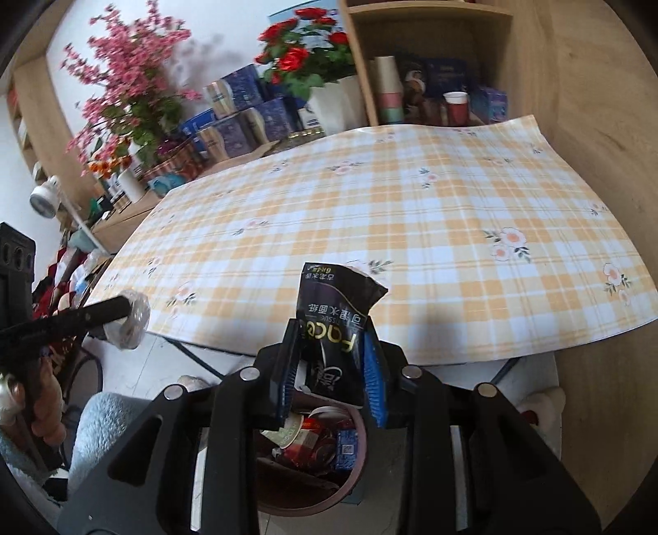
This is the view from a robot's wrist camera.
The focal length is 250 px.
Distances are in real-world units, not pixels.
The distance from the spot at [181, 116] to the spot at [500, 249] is 139.4 centimetres.
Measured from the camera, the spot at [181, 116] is 95.9 centimetres away.
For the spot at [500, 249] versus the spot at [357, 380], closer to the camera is the spot at [357, 380].
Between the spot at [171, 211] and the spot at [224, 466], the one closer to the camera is the spot at [224, 466].
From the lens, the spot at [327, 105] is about 57.9 centimetres away.
